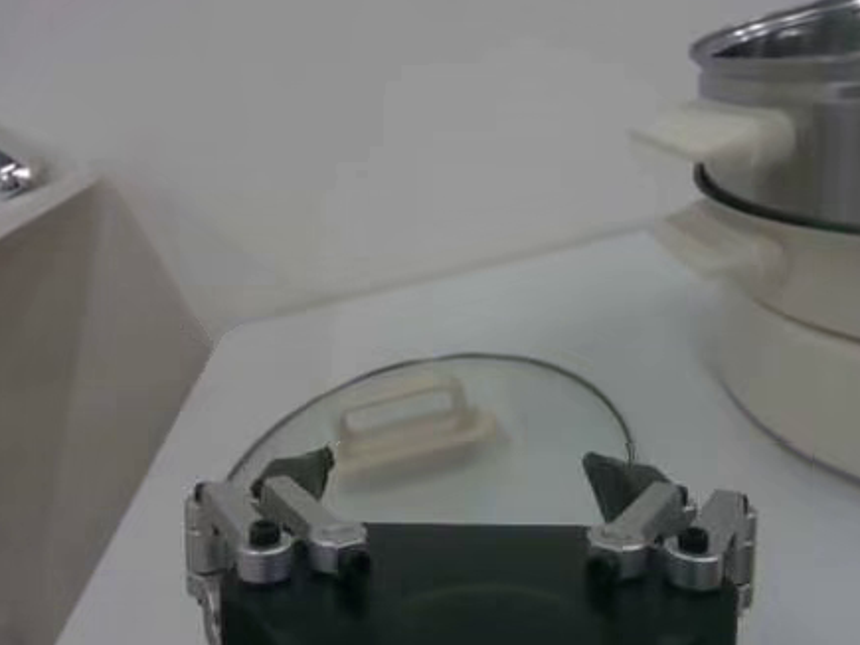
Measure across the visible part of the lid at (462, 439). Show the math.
Actual size ≈ 27.1 cm
Edge pixels: (261, 439), (631, 439)
Size in the image = 631 - 261 = 370 px
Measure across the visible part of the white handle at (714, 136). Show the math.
Actual size ≈ 6.8 cm
Edge pixels: (650, 128), (793, 147)
Size in the image = √((793 - 650)² + (147 - 128)²) = 144 px
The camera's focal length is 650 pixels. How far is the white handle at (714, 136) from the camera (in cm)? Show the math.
Depth = focal length · actual size / size in the image = 650 · 6.8 / 144 = 30.7 cm
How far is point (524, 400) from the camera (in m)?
0.472
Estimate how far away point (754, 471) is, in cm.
36.6
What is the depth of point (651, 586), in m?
0.139
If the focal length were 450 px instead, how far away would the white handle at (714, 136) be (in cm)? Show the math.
Depth = focal length · actual size / size in the image = 450 · 6.8 / 144 = 21.2 cm
